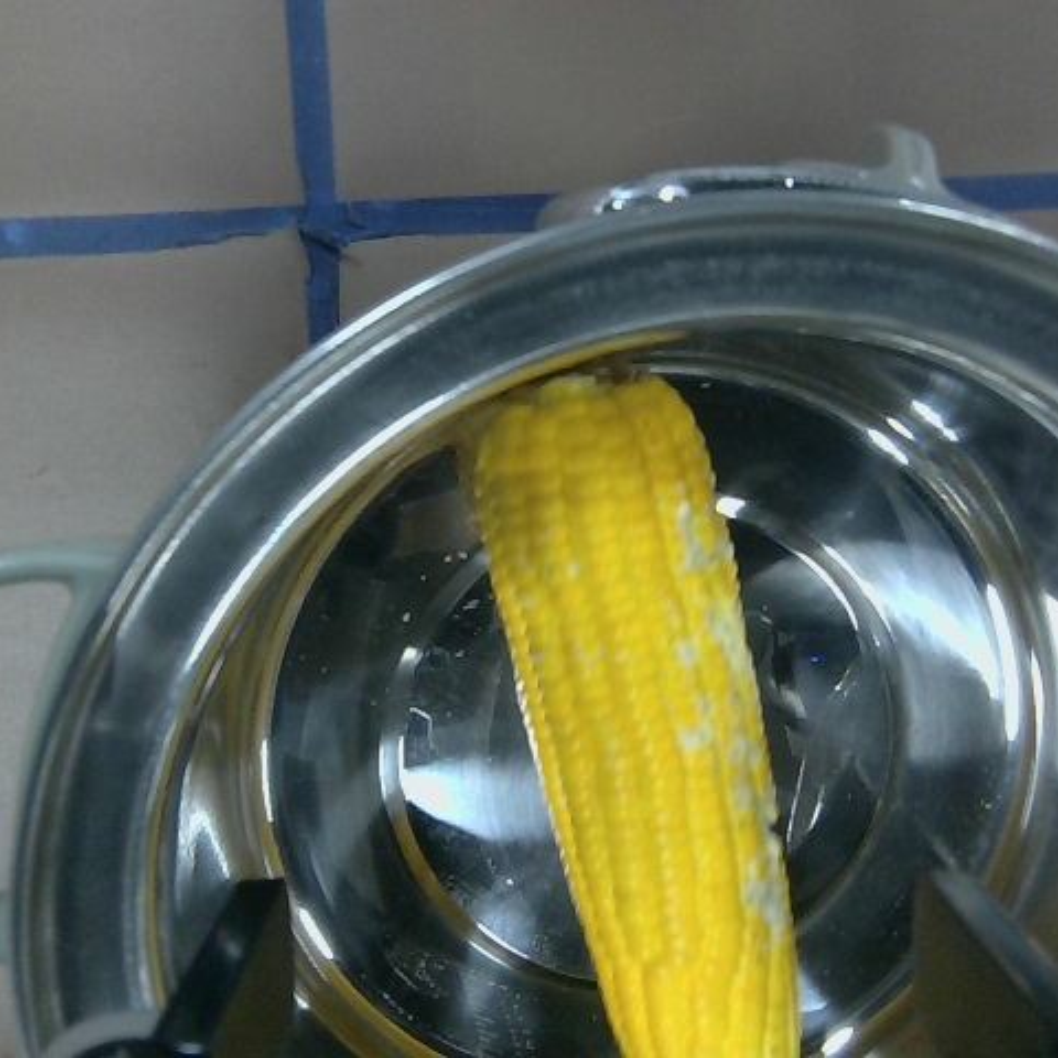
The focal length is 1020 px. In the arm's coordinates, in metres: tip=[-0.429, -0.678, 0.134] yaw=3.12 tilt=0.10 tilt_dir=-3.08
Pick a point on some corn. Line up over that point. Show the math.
Corn: at (605, 534)
Spot straight below the gripper: (554, 789)
Offset right in the picture: about 0.011 m
Offset up in the picture: about 0.053 m
Picture right, in the arm's axes = (cos(yaw), sin(yaw)) = (cos(3.12), sin(3.12)) = (-1.000, 0.022)
Picture up, in the arm's axes = (-sin(yaw), cos(yaw)) = (-0.022, -1.000)
Move = offset right * picture right + offset up * picture up = 0.011 * (-1.000, 0.022) + 0.053 * (-0.022, -1.000) = (-0.012, -0.053) m
Goal = tip + move = (-0.429, -0.678) + (-0.012, -0.053) = (-0.441, -0.731) m
Distance to move = sqrt((-0.012)^2 + (-0.053)^2) = 0.054 m
Lined up before the move (within 0.02 m)? 0.054 >= 0.02, so no
